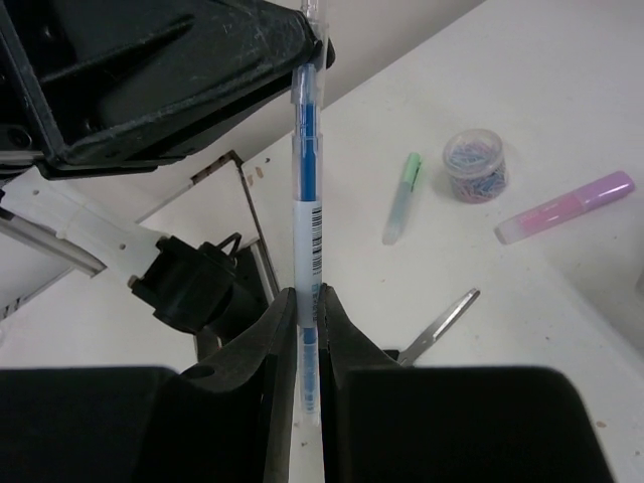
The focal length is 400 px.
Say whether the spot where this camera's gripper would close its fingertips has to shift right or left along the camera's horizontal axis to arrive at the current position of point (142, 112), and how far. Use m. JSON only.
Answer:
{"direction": "left", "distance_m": 0.051}

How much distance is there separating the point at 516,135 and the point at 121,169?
0.426 m

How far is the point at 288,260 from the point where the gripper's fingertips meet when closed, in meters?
0.360

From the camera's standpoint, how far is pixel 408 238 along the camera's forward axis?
0.443m

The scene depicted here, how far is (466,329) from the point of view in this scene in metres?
0.366

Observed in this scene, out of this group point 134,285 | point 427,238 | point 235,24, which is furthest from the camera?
point 427,238

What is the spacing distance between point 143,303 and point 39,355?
0.745ft

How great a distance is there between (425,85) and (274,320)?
1.747 ft

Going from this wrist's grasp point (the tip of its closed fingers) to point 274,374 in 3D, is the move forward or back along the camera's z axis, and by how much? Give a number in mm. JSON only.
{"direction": "back", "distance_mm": 77}

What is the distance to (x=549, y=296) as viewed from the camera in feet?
1.141

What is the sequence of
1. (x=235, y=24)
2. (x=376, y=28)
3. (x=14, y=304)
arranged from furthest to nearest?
(x=14, y=304), (x=376, y=28), (x=235, y=24)

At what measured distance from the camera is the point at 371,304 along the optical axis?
42.3 centimetres

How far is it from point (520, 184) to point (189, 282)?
0.348 m

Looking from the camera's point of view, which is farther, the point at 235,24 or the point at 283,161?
the point at 283,161

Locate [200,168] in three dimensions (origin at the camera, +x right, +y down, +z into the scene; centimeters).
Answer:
(-21.5, -13.2, 69.2)

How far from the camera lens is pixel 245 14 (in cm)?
10.8

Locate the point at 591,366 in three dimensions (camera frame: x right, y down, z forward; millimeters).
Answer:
(210, 96, 308)

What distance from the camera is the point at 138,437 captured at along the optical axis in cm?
3.0

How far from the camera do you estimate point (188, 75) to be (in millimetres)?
116

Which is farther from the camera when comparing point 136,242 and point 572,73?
point 572,73

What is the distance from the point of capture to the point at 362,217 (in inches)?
19.14

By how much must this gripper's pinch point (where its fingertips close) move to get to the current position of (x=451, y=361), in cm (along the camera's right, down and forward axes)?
(12.0, 8.7, 20.9)

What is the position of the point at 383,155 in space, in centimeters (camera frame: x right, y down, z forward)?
(7.9, -11.6, 52.2)

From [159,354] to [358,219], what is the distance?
318 mm

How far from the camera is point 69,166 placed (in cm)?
12.3

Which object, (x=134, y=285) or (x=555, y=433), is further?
(x=134, y=285)

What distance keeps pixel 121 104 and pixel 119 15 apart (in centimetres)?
2.6
